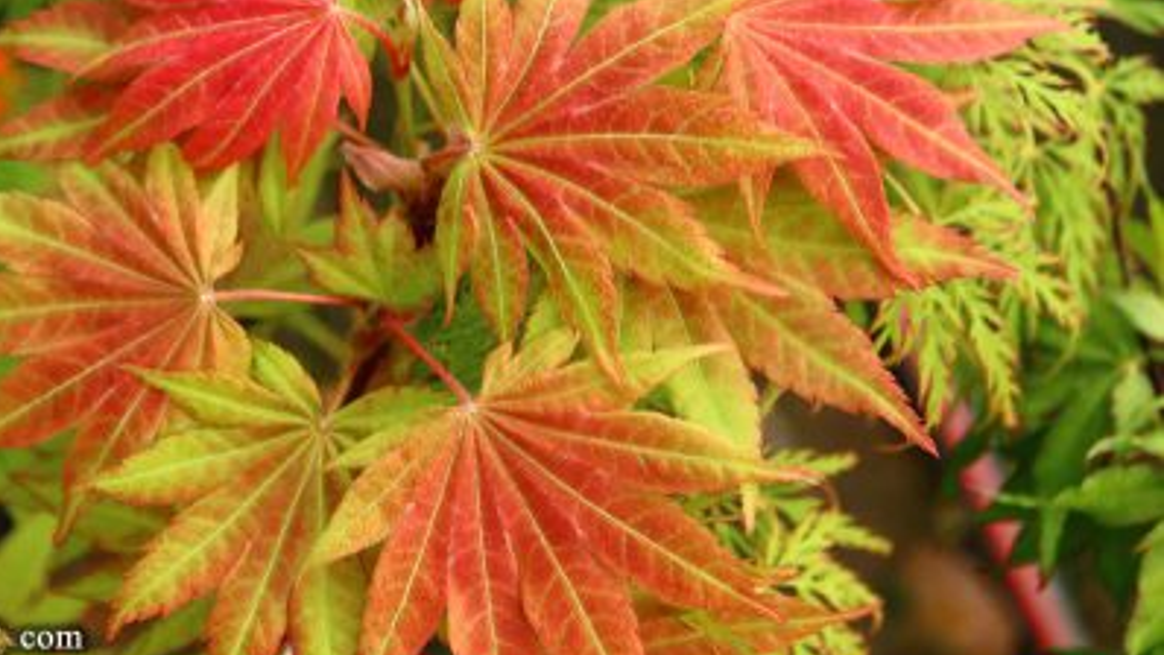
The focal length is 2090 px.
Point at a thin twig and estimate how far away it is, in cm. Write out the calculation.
Position in the image: (282, 296)
Edge pixels: (214, 293), (358, 305)
Size in pixels = √((358 - 214)² + (305 - 293)²) = 144 px
Actual size ≈ 3.0 cm
Depth = focal length × actual size / size in pixels = 2090 × 3.0 / 144 = 43.5 cm
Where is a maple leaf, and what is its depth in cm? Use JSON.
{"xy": [577, 147], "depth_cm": 41.1}
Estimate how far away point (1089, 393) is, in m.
0.54
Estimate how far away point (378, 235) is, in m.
0.44
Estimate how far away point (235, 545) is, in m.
0.41
